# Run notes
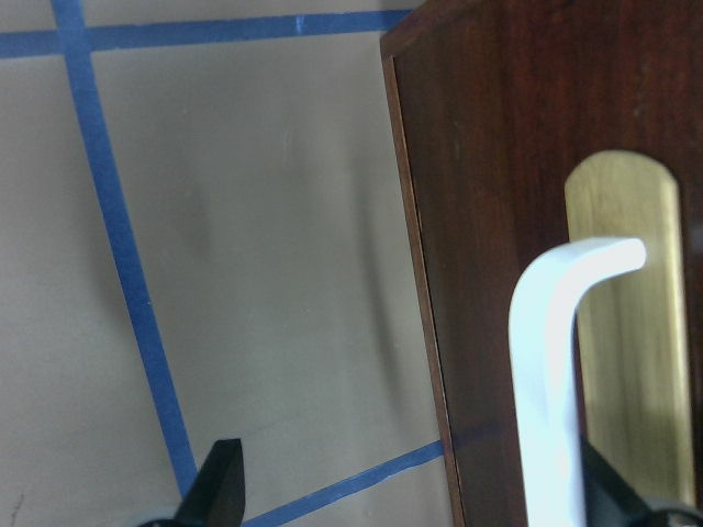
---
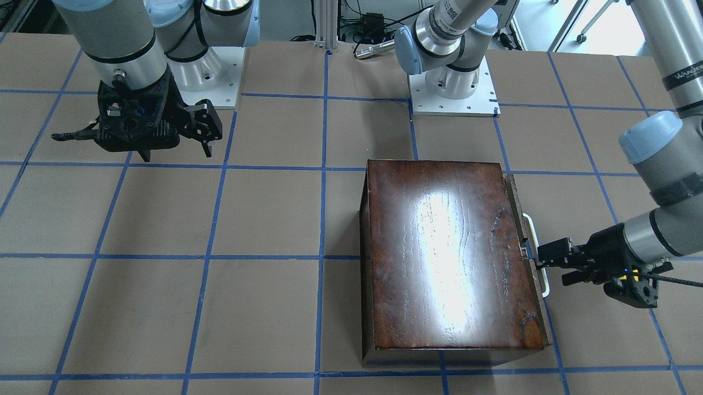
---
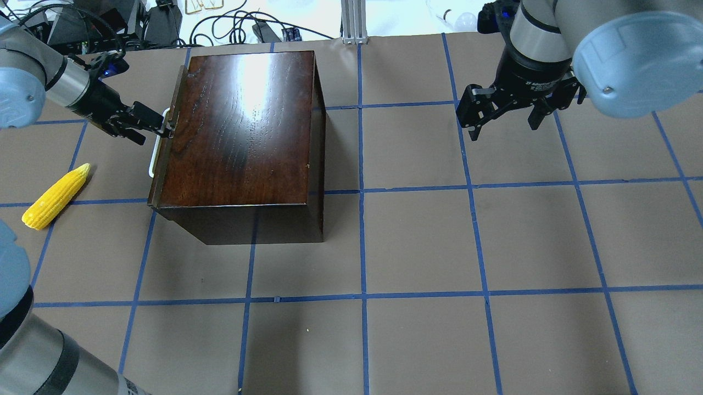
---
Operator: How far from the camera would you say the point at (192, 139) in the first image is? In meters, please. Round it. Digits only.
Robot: 0.24
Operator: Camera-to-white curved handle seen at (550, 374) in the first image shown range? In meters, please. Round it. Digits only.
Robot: 0.13
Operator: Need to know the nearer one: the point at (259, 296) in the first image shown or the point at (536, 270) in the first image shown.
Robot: point at (536, 270) in the first image shown
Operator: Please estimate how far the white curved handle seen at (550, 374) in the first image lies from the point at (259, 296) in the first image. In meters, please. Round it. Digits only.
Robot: 0.16
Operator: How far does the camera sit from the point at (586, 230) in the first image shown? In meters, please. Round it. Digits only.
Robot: 0.15
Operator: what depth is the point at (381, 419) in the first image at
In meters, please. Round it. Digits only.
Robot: 0.29
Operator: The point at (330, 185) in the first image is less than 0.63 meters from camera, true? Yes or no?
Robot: yes
